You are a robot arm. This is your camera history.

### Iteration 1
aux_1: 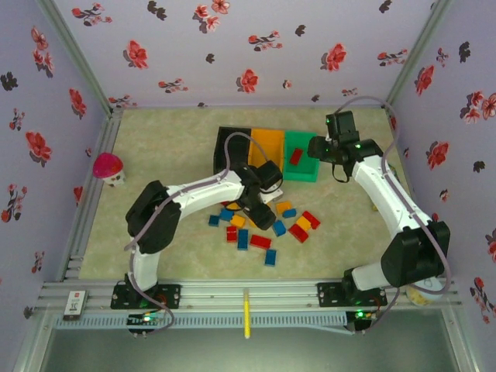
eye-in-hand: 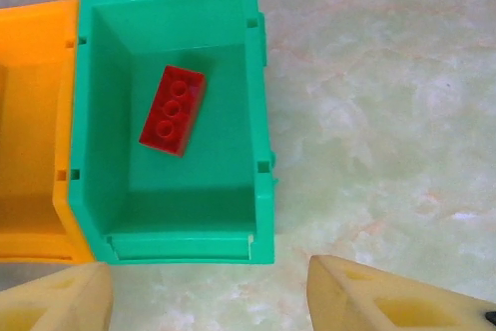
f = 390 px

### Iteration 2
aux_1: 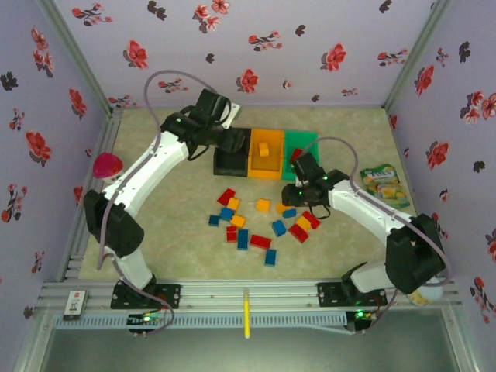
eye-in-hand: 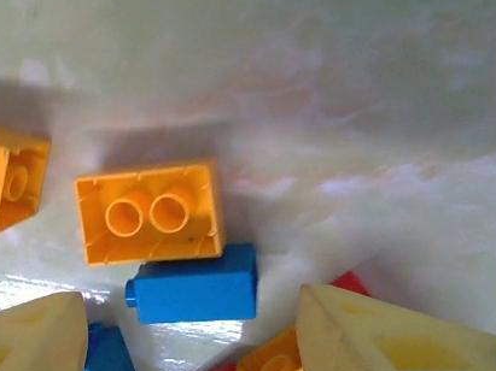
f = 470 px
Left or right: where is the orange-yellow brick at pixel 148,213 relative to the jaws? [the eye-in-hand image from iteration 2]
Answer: left
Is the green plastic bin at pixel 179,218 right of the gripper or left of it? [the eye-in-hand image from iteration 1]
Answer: left
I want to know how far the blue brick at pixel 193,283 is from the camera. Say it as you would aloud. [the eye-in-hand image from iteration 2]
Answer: fifteen centimetres
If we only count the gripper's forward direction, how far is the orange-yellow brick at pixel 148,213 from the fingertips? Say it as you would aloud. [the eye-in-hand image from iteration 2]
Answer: seven centimetres
